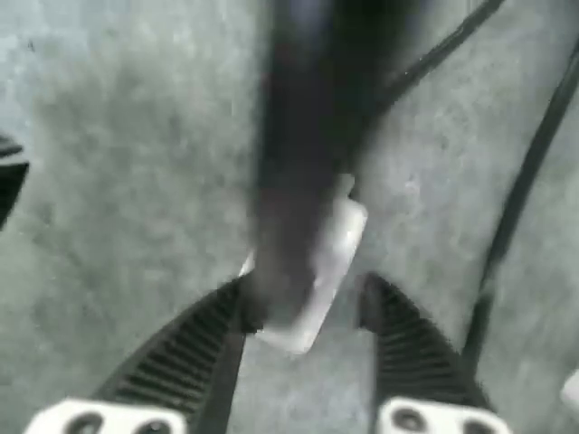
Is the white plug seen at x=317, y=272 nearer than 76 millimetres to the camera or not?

Nope

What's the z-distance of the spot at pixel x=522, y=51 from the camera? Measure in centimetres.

About 13.6 centimetres

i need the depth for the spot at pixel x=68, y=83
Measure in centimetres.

About 13.9 centimetres

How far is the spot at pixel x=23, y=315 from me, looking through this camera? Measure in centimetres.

About 14.7 centimetres

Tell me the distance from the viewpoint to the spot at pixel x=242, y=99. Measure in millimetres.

About 139 millimetres

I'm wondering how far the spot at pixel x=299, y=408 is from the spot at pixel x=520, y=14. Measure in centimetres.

About 15.5 centimetres

